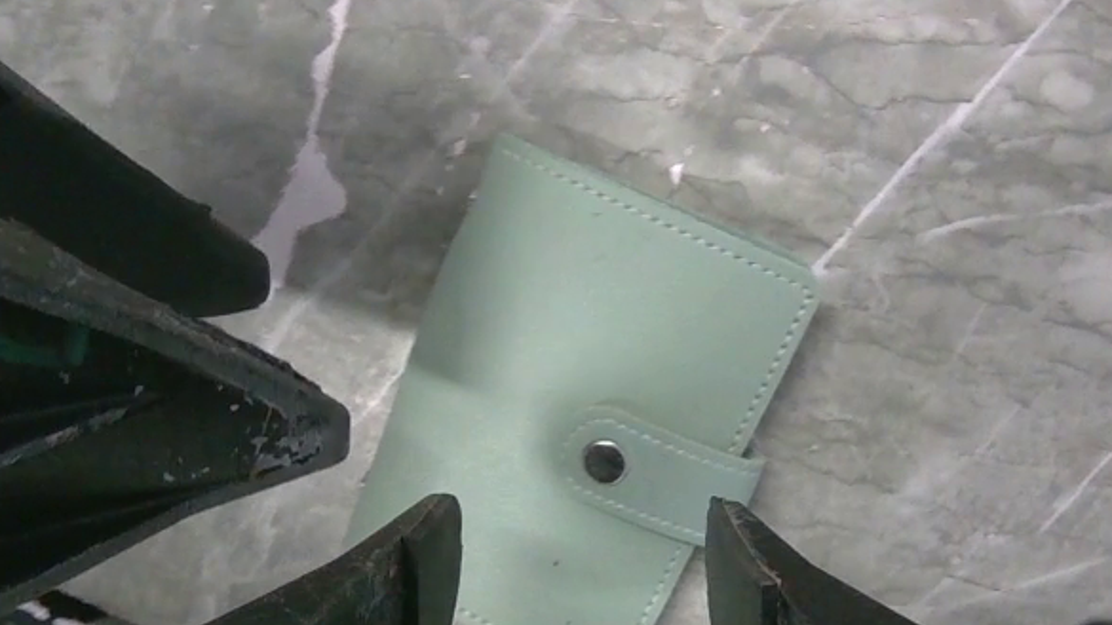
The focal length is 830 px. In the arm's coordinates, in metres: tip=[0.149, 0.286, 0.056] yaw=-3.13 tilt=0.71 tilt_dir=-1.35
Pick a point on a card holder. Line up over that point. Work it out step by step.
Card holder: pixel (613, 327)
Where the gripper would land: (613, 478)
Gap right in the image ≈ 0.000 m
Gap up in the image ≈ 0.033 m
Image right, in the arm's axes = (cos(yaw), sin(yaw)) = (cos(-3.13), sin(-3.13)) = (-1.000, -0.012)
Image up, in the arm's axes = (-sin(yaw), cos(yaw)) = (0.012, -1.000)
Move = gap right * image right + gap up * image up = 0.000 * (-1.000, -0.012) + 0.033 * (0.012, -1.000) = (0.000, -0.033) m
Target = tip + move = (0.149, 0.286) + (0.000, -0.033) = (0.149, 0.253) m
Distance to move = sqrt(0.000^2 + (-0.033)^2) = 0.033 m
Lined up already (within 0.02 m)? 0.033 >= 0.02, so no
